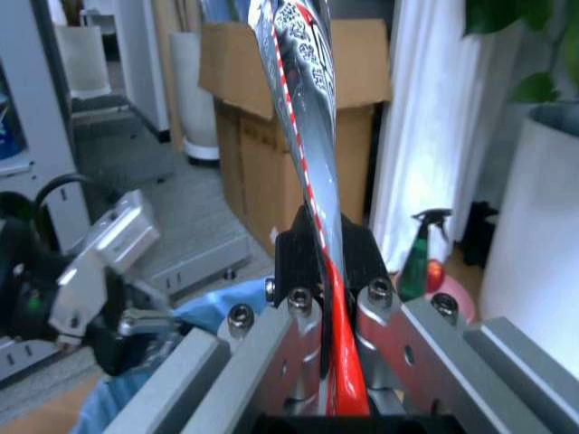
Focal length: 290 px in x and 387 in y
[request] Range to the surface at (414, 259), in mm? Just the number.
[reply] 788
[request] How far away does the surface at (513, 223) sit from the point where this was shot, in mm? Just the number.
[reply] 671
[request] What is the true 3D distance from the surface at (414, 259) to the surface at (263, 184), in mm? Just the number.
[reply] 478
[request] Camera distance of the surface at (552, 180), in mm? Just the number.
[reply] 573
